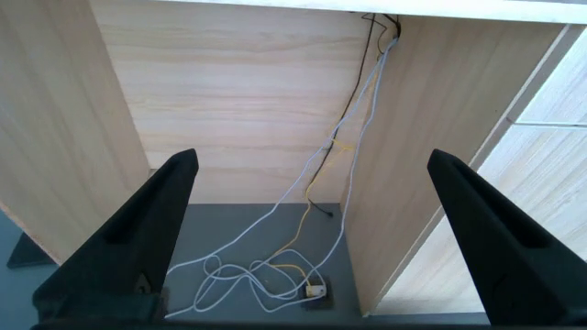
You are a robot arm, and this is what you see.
**Question:** What is the depth value of the spot at pixel [261, 229] in inches?
**Answer:** 46.7 inches

**Question:** distance from camera to the spot at pixel [473, 138] in inches?
**Answer:** 19.6 inches

**Question:** Checking: how far is the spot at pixel [320, 270] from my camera right now in inches?
**Answer:** 43.6 inches

**Question:** Depth of the spot at pixel [405, 181] from the viewer in inches?
**Answer:** 28.5 inches

